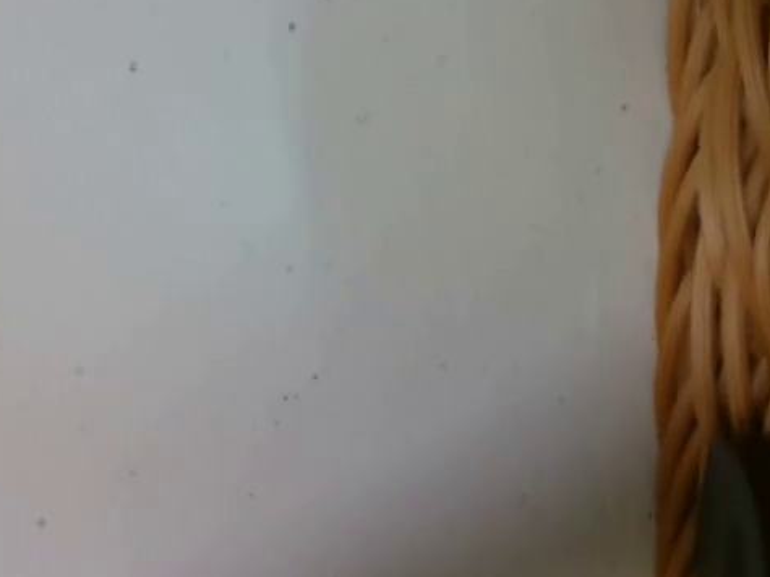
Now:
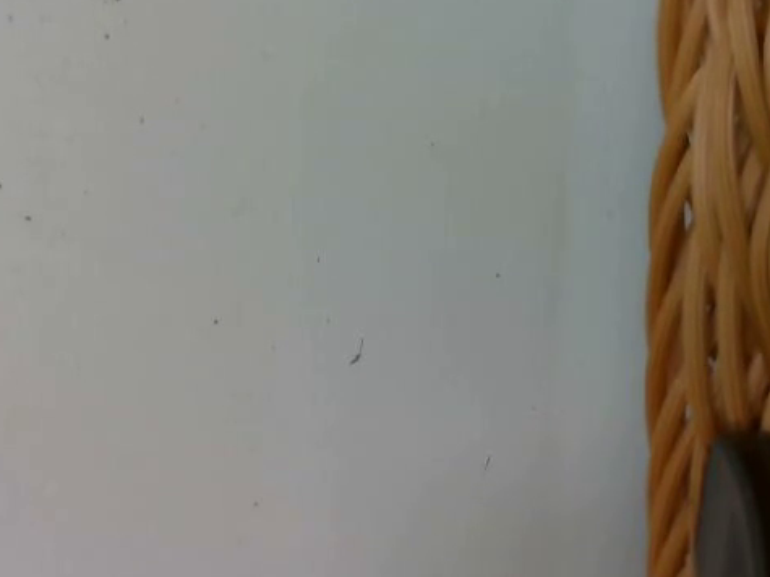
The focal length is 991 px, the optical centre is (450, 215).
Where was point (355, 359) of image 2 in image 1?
out of view
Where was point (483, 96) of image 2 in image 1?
out of view
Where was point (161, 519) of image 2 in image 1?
out of view
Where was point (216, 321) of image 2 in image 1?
out of view
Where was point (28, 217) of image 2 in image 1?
out of view
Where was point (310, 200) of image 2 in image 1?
out of view
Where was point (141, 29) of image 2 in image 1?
out of view
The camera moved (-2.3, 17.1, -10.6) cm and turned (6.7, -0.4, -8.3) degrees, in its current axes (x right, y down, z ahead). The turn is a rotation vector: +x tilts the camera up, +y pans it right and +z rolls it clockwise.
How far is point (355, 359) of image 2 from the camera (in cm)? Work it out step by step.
In image 1: out of view, so can't triangulate
Depth ≈ 22.3 cm
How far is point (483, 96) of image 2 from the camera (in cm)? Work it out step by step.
In image 1: out of view, so can't triangulate
Depth ≈ 23.6 cm
